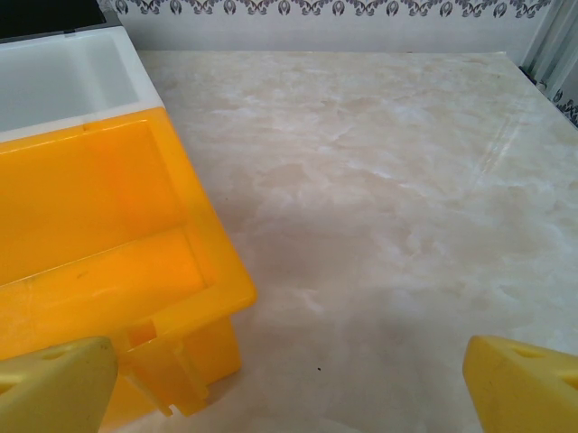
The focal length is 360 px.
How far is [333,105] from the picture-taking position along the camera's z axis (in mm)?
333

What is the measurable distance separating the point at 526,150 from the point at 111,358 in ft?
1.077

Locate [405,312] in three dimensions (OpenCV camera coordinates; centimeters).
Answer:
(6.3, 5.0, 19.2)

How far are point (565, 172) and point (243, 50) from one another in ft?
1.150

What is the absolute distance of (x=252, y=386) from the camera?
6.51 inches

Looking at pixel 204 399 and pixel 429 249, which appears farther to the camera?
pixel 429 249

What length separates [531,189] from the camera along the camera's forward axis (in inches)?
10.17

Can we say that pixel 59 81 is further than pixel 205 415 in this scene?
Yes

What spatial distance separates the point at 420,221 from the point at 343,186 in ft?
0.193

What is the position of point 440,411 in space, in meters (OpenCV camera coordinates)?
(0.068, 0.087, 0.159)

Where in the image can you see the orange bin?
(194,234)

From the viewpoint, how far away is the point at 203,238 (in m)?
0.123

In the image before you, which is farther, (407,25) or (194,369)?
(407,25)

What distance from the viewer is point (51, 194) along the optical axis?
0.570ft

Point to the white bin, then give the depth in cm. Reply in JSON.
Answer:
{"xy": [63, 86], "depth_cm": 25.0}

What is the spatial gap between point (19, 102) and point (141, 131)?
0.467 ft

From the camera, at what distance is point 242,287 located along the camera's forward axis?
0.110m

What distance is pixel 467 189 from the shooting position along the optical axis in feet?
0.846

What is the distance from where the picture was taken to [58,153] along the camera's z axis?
0.533 feet
